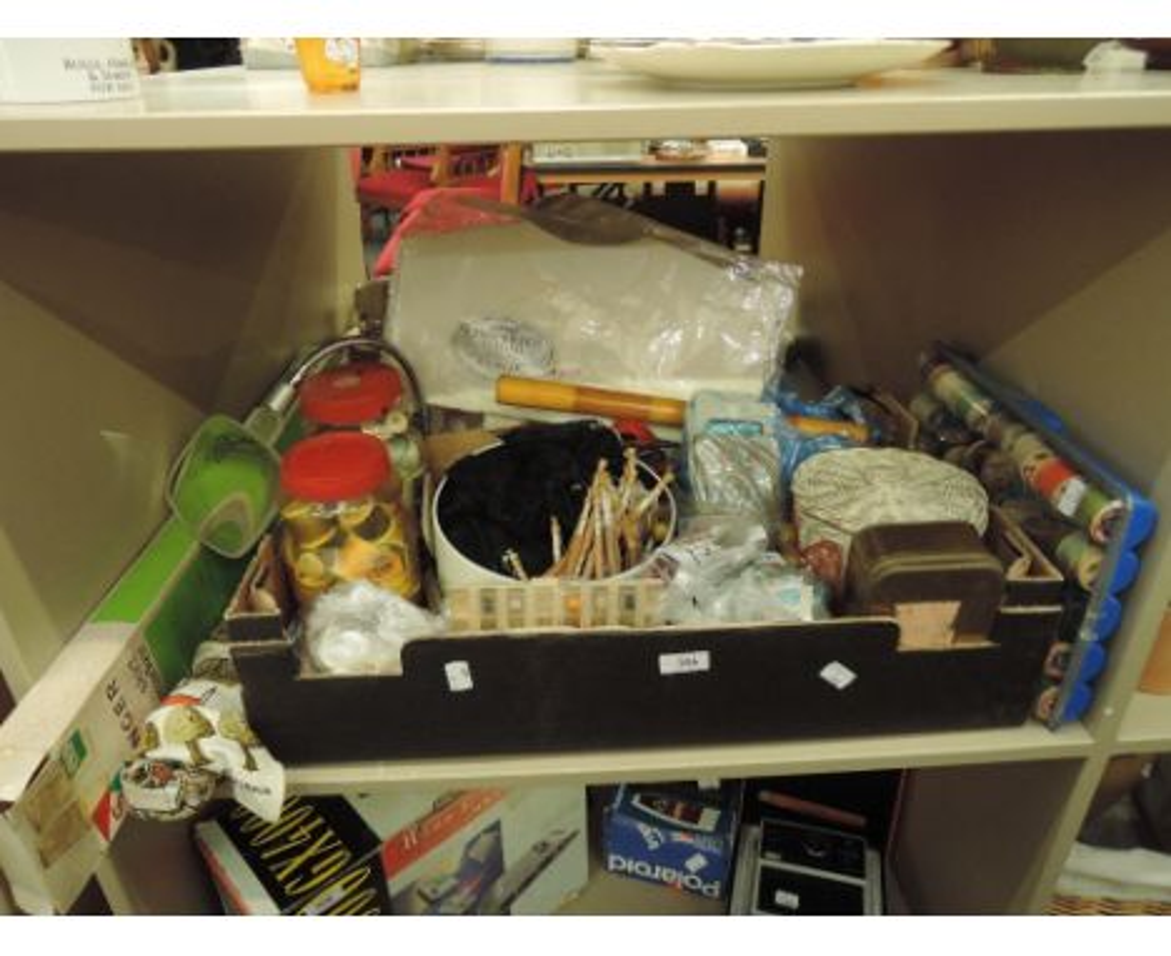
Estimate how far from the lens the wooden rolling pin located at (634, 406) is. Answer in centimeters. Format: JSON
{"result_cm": 90.0}

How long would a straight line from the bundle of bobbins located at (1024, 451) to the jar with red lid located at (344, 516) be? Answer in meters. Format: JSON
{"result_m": 0.434}

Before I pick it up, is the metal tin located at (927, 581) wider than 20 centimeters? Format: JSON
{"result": false}

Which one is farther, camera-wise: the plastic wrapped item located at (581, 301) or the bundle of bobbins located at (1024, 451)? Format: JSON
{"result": "plastic wrapped item"}

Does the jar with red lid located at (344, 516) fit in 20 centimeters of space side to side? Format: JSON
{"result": true}

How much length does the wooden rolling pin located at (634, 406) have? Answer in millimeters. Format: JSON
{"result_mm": 282}

